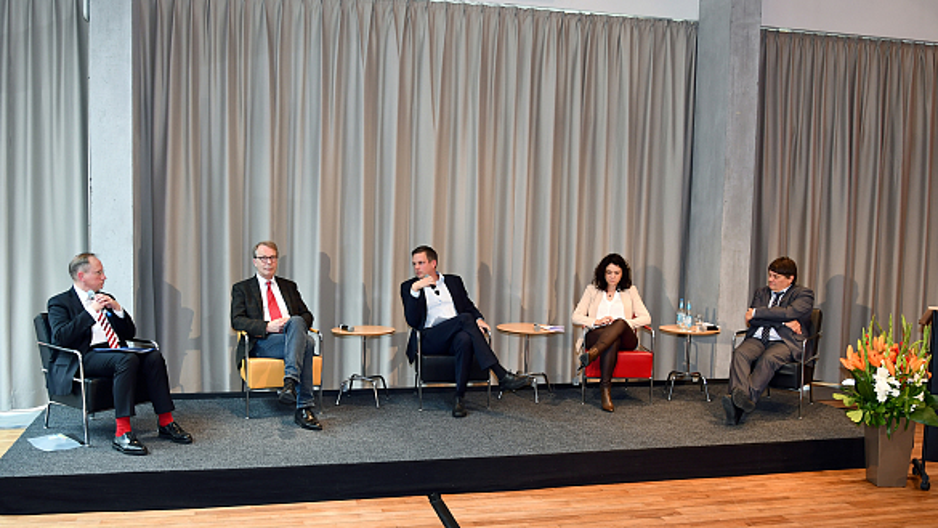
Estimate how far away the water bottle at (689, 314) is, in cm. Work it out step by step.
Opposite edges: (687, 301), (689, 328)
True size: about 21.3 cm
Size in pixels = sqrt((689 - 687)^2 + (328 - 301)^2) = 27 px
Focal length: about 710 px
Depth = focal length * true size / size in pixels = 710 * 21.3 / 27 = 560.1 cm
